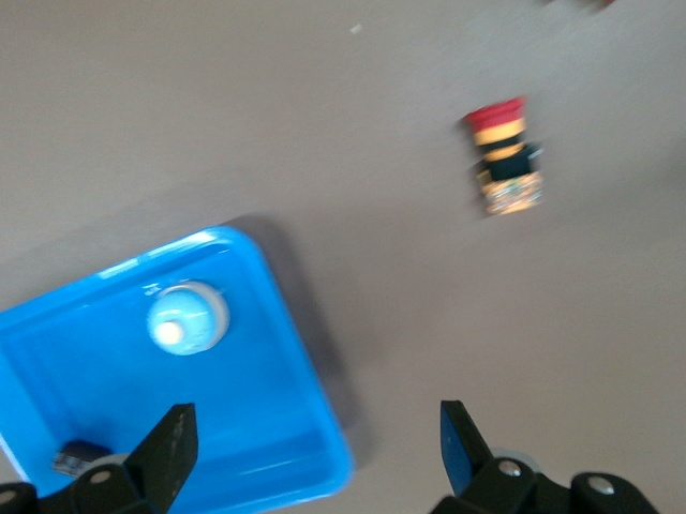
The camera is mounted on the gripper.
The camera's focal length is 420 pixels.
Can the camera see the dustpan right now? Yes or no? No
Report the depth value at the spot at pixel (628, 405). 0.352 meters
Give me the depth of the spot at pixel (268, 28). 0.316 meters
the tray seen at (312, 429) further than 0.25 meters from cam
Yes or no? Yes
